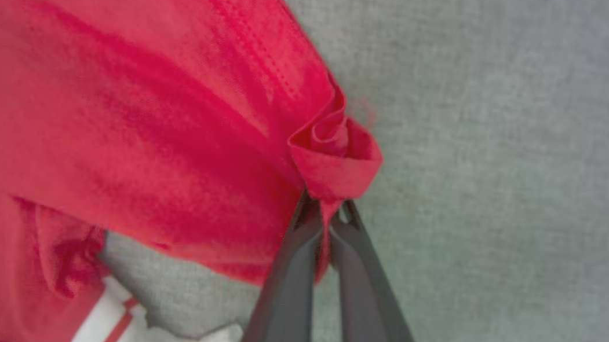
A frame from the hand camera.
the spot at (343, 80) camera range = 9 centimeters
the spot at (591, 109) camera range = 10 centimeters
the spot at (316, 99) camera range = 9 centimeters
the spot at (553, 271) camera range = 11 centimeters
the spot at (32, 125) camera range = 9 centimeters
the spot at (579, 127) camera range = 10 centimeters
